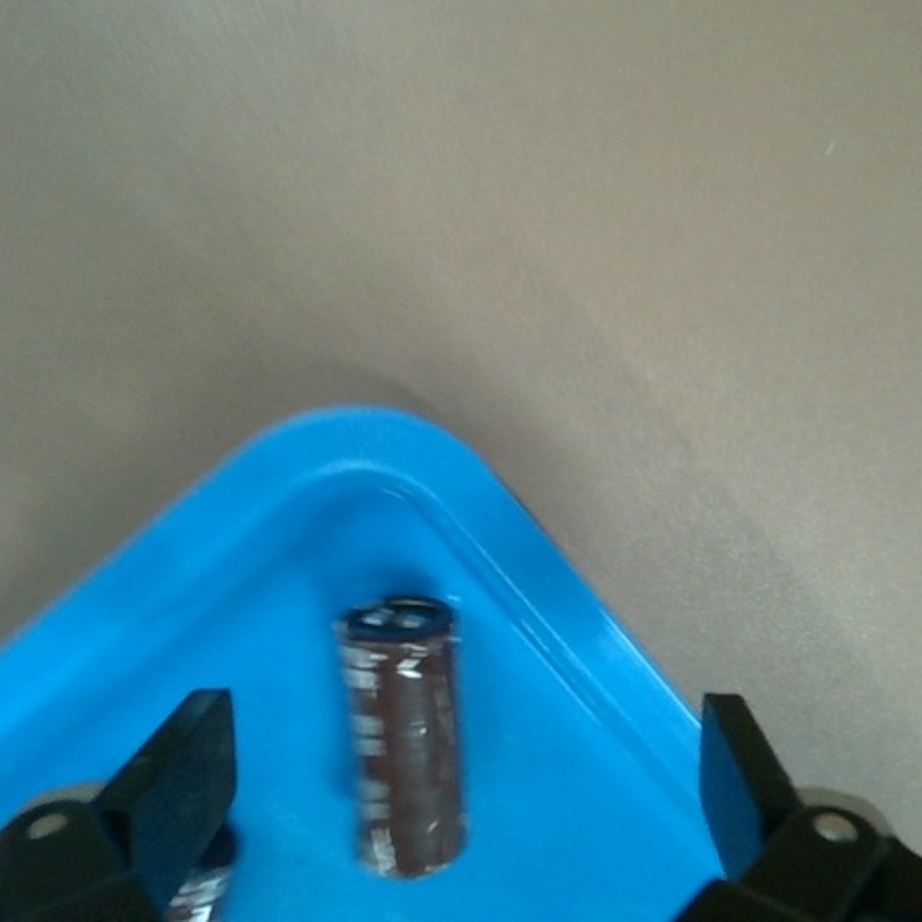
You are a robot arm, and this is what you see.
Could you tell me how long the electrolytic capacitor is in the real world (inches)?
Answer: 2.6 inches
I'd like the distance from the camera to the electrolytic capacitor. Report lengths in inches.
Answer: 7.2 inches
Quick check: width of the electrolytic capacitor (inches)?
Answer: 0.9 inches
